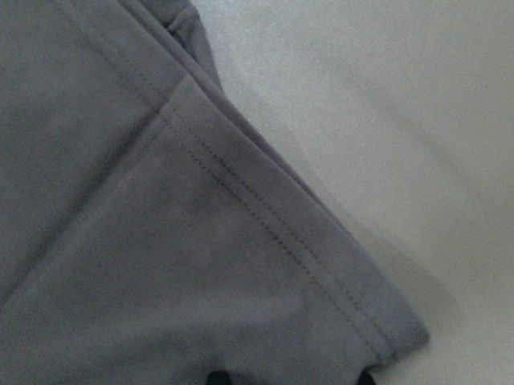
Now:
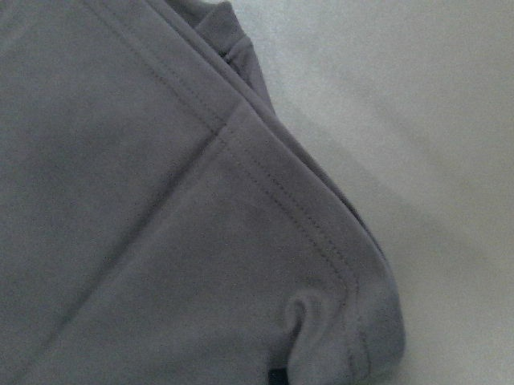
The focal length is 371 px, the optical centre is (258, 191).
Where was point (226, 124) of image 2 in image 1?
[168, 101]
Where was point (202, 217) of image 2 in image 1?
[141, 203]
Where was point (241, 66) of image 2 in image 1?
[185, 37]
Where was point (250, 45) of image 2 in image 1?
[196, 15]
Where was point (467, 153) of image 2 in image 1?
[426, 138]
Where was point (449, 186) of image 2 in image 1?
[406, 173]
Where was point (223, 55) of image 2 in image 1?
[167, 26]
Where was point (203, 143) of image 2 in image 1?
[143, 121]
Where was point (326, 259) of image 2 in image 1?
[273, 250]
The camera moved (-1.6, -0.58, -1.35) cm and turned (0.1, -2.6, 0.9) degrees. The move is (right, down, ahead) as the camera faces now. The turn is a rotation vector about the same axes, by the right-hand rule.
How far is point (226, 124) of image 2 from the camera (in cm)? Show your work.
In image 1: (168, 101)
Lens distortion: small
With the camera's turn undone = (168, 101) rotated by (-0.1, 2.6, -0.9) degrees = (184, 104)
Parallax in x = 184 - 226 = -42 px
Pixels from centre = 184 - 258 = -74 px
Depth = (focal length × move right - pixels from centre × move ahead) / parallax = (371 × (-1.6) - (-74) × (-1.35)) / (-42) = (-593.6 - 99.9) / (-42) = -693.5 / (-42) = 16.5 cm
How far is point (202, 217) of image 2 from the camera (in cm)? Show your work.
In image 1: (141, 203)
Lens distortion: small
With the camera's turn undone = (141, 203) rotated by (-0.1, 2.6, -0.9) degrees = (159, 205)
Parallax in x = 159 - 202 = -43 px
Pixels from centre = 159 - 258 = -99 px
Depth = (focal length × move right - pixels from centre × move ahead) / parallax = (371 × (-1.6) - (-99) × (-1.35)) / (-43) = (-593.6 - 133.65) / (-43) = -727.25 / (-43) = 16.9 cm
